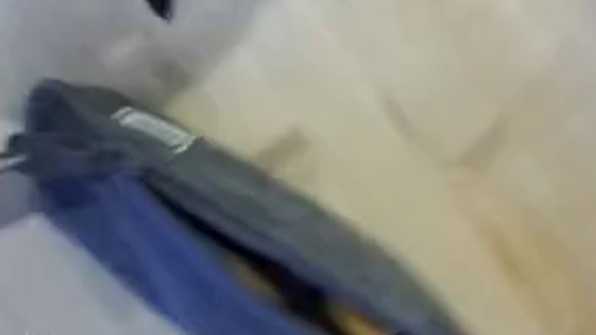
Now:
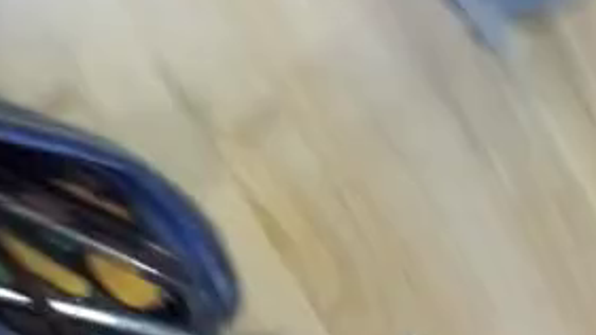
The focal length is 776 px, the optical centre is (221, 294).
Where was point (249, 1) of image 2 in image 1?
[468, 26]
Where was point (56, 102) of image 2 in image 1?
[281, 144]
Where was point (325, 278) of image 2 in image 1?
[565, 300]
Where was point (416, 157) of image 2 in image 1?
out of view
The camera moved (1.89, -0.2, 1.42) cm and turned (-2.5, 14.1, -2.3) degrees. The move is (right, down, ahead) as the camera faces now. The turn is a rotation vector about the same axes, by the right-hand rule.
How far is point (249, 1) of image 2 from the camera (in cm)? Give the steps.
Match in image 1: (468, 26)
Lens distortion: small
Without the rotation = (468, 26) rotated by (2.5, -14.1, 2.3) degrees = (282, 7)
Parallax in x = 282 - 249 = 33 px
Pixels from centre = 282 - 221 = 61 px
Depth = (focal length · move right - pixels from centre · move ahead) / parallax = (776 · 1.89 - 61 · 1.42) / 33 = (1466.64 - 86.62) / 33 = 1380.02 / 33 = 41.8 cm
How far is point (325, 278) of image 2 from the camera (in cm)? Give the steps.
Match in image 1: (565, 300)
Lens distortion: small
Without the rotation = (565, 300) rotated by (2.5, -14.1, 2.3) degrees = (355, 276)
Parallax in x = 355 - 325 = 30 px
Pixels from centre = 355 - 221 = 134 px
Depth = (focal length · move right - pixels from centre · move ahead) / parallax = (776 · 1.89 - 134 · 1.42) / 30 = (1466.64 - 190.28) / 30 = 1276.36 / 30 = 42.5 cm
